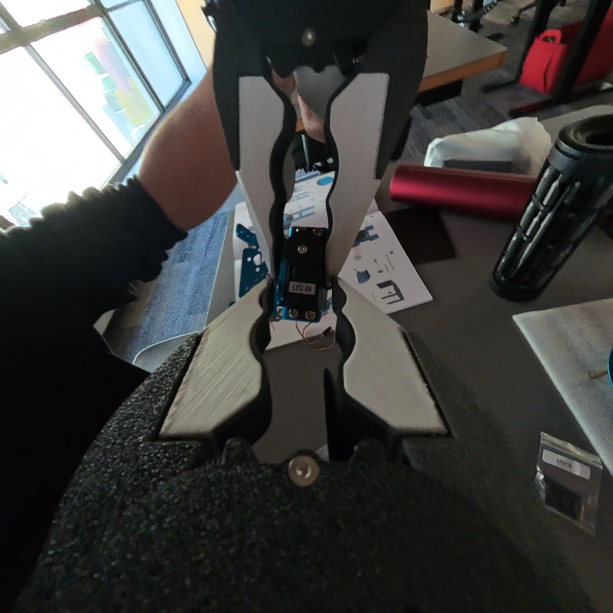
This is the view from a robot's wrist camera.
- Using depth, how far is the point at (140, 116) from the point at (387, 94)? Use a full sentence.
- Taking depth into account, the point at (140, 116) and the point at (387, 94) are 12 ft apart.
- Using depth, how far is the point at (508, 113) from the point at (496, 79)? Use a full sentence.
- Taking depth into account, the point at (508, 113) and the point at (496, 79) are 2 ft apart.
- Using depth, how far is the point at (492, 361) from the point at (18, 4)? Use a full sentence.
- Taking depth into account, the point at (492, 361) and the point at (18, 4) are 11 ft apart.
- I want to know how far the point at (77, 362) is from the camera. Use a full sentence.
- The distance from the camera to the point at (77, 362) is 1 ft.
